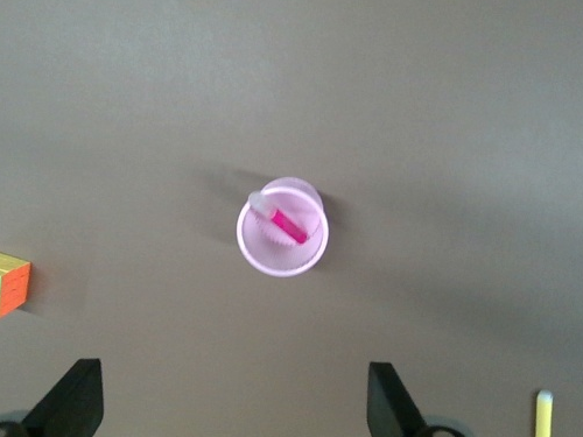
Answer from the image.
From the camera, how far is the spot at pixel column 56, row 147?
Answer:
around 21.2 inches
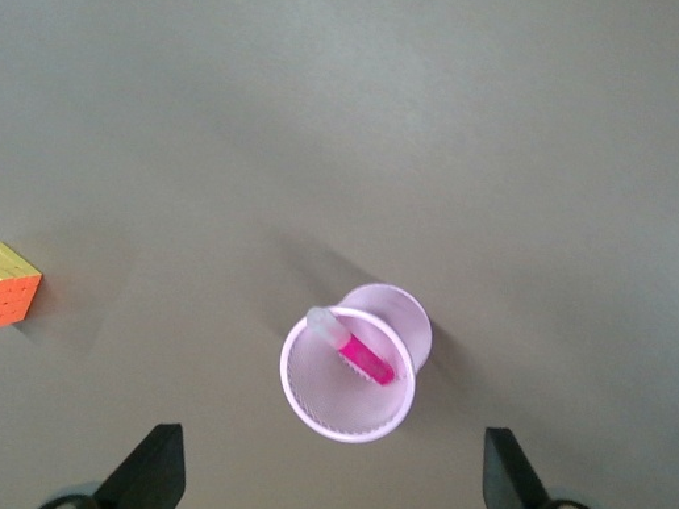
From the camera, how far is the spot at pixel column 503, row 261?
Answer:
around 14.8 inches
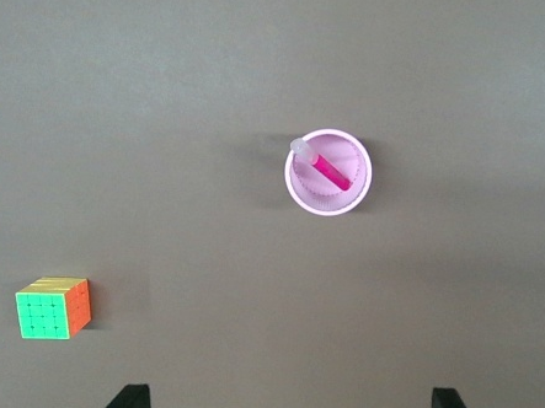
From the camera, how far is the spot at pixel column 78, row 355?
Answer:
around 26.3 inches
